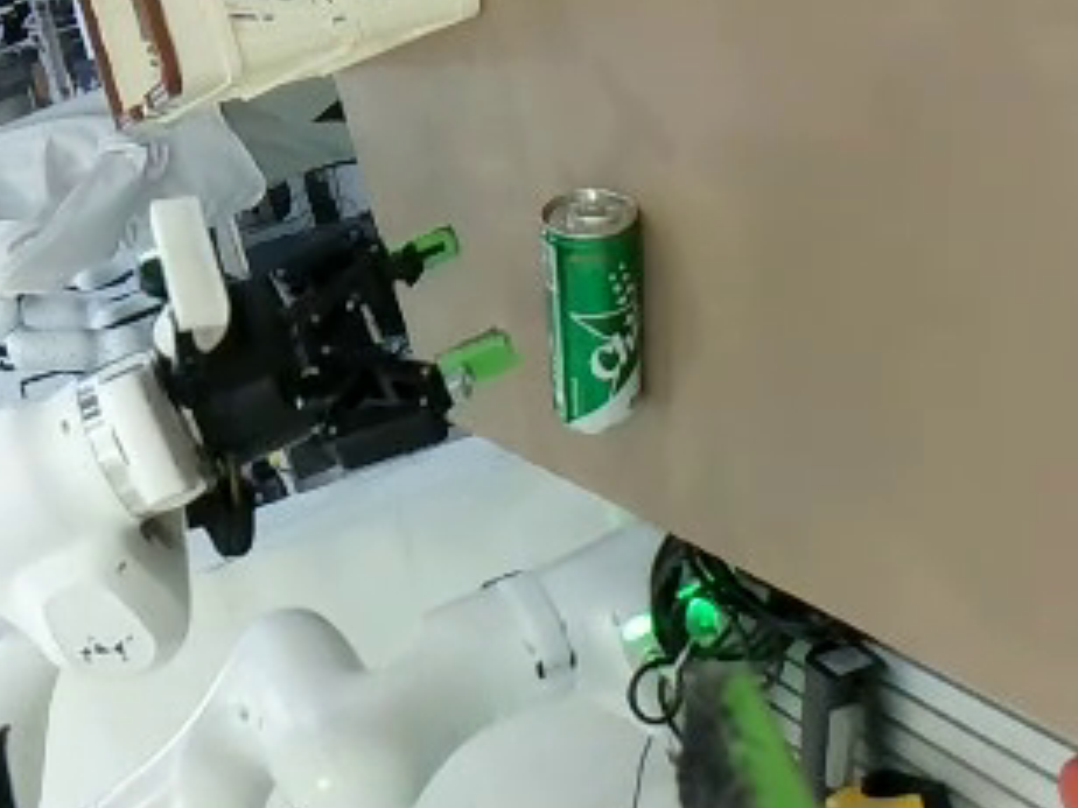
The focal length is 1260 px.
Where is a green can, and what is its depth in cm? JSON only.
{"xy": [593, 239], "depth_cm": 64.5}
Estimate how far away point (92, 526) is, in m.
0.653
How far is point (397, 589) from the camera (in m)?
1.379
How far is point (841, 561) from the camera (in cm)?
56.6
